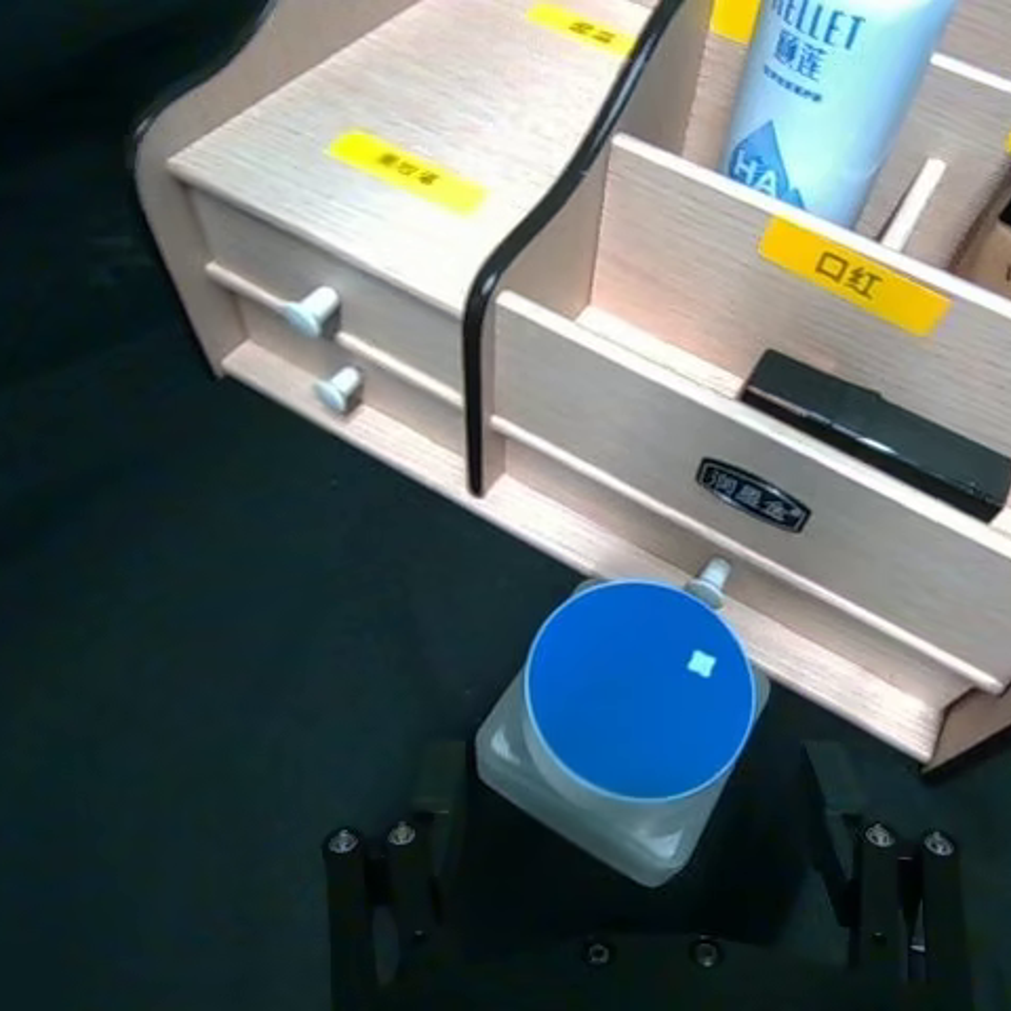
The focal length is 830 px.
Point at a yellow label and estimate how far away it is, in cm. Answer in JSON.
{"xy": [898, 300], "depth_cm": 21.3}
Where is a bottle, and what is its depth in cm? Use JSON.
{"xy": [833, 74], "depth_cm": 19.2}
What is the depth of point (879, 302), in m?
0.216
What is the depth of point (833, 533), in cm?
20.5
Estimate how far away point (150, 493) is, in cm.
26.6
